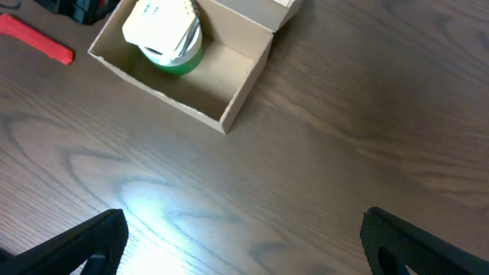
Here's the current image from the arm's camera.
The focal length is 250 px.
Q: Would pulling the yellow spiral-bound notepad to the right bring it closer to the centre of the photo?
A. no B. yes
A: B.
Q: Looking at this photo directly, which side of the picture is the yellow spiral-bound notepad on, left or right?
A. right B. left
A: B.
